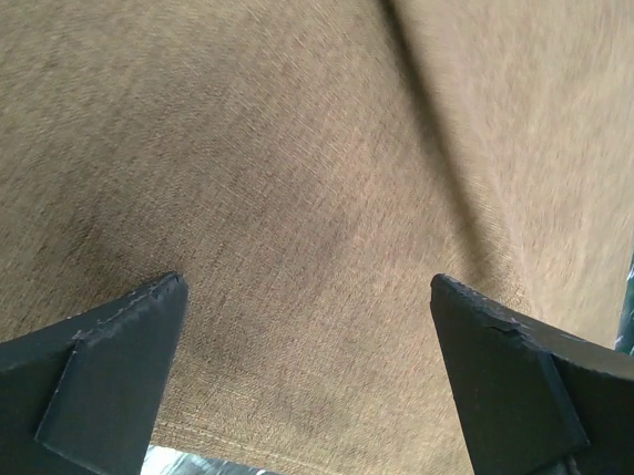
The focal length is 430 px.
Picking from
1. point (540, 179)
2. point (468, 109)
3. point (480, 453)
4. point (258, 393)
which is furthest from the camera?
point (540, 179)

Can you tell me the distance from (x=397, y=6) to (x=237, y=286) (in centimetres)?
14.2

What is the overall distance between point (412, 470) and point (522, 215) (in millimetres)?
167

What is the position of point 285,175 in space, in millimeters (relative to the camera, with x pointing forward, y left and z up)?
(171, 13, 25)

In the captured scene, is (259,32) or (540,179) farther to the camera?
(540,179)

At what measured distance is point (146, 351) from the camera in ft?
0.377

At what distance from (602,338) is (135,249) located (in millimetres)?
392

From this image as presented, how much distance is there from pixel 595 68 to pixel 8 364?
373 mm

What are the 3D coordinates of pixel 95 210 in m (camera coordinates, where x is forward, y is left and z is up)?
(0.132, 0.068, 0.008)

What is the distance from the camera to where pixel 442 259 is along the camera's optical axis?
0.235 m

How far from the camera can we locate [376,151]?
197 mm

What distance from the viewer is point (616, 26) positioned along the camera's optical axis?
1.035 feet

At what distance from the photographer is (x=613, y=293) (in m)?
0.375

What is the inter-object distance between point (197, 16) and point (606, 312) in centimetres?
39.4

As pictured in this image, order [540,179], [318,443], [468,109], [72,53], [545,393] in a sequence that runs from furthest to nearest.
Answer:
1. [540,179]
2. [468,109]
3. [318,443]
4. [72,53]
5. [545,393]

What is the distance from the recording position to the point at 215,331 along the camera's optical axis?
0.534ft

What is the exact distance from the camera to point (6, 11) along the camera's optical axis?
11.2 cm

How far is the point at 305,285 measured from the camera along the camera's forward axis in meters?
0.184

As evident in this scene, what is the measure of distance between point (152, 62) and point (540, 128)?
0.784ft

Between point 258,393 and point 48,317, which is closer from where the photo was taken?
point 48,317

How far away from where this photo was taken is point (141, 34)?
13.1 centimetres

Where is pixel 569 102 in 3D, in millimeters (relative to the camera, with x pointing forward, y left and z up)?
(291, -171, 92)

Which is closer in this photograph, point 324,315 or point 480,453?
point 480,453
